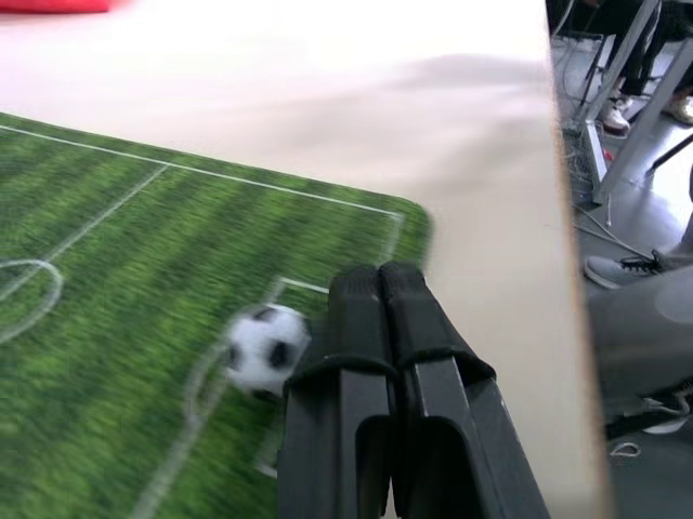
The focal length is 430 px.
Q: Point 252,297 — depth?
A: Looks like 12.2 cm.
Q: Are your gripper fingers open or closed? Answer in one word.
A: Closed
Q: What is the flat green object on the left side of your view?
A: It is a mat printed to look like a soccer field.
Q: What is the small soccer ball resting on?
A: The soccer ball is on the green mat with white field lines.
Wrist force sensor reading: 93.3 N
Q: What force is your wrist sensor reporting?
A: The wrist force sensor is reporting 93.3 N.
